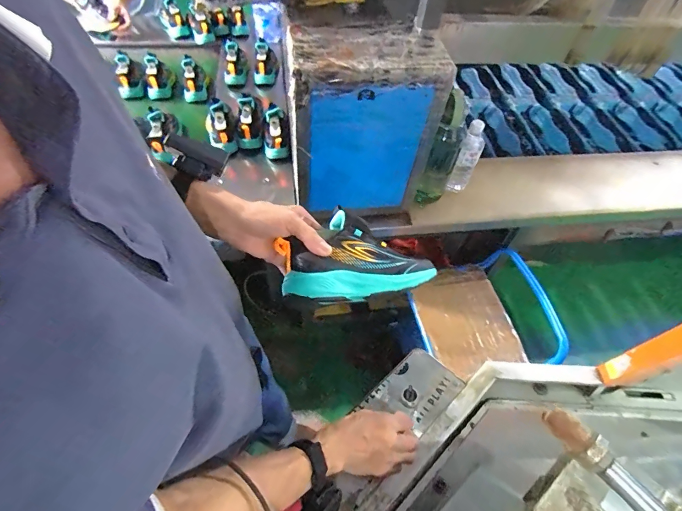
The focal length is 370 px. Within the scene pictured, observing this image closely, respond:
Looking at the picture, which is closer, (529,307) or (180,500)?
(180,500)

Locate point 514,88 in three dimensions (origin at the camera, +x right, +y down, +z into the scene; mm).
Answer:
(727, -701, 1533)

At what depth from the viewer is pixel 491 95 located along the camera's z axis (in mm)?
1497

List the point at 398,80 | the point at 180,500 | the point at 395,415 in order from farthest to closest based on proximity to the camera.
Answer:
the point at 398,80, the point at 395,415, the point at 180,500

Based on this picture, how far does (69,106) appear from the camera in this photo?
0.170 metres

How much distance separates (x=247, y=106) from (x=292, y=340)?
749 millimetres

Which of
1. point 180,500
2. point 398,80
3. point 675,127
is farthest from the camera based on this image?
point 675,127

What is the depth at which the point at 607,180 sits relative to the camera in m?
1.140

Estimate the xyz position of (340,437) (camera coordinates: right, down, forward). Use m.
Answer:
(-0.001, 0.262, 0.526)

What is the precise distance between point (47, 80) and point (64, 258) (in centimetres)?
8.3

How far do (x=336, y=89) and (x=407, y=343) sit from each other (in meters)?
0.783

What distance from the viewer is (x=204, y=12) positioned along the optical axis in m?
1.444

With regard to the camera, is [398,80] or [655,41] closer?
[398,80]

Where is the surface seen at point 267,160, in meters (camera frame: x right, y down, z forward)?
(-0.228, -0.295, 1.140)

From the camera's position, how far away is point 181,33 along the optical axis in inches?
57.94

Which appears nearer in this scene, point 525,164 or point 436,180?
point 436,180

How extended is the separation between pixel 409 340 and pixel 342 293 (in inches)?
30.24

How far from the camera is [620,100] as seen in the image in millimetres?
1525

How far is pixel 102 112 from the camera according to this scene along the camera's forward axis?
24.1 cm

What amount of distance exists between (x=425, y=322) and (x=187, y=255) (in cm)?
91.2

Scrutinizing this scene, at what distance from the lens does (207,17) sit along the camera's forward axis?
1463 mm

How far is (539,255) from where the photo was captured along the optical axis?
179.0 cm

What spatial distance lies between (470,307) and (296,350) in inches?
22.49
